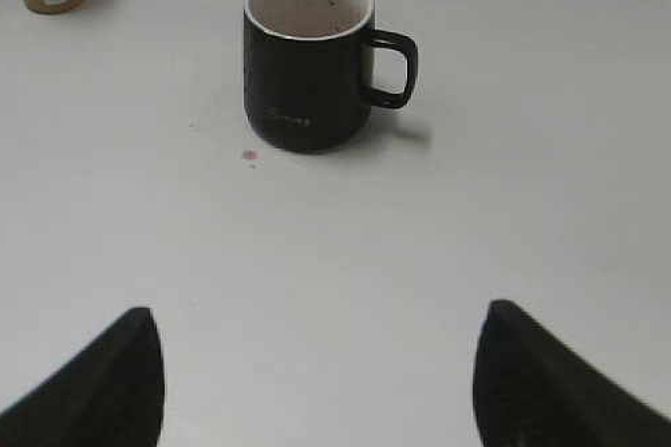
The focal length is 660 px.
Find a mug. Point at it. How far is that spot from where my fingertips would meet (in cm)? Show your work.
Where the fingertips would meet: pixel (324, 358), depth ≈ 12.1 cm
Mug: pixel (308, 64), depth ≈ 38.8 cm
Forward = object depth − fingertip depth = 38.8 − 12.1 = 26.7 cm
Right of the fingertips ≈ -1.2 cm
Down from the fingertips ≈ -11.7 cm
Total distance = √(forward² + right² + down²) = √(26.7² + (-1.2)² + (-11.7)²) = 29.2 cm
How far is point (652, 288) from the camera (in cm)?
38.8
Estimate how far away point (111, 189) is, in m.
0.419
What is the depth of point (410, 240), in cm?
40.4
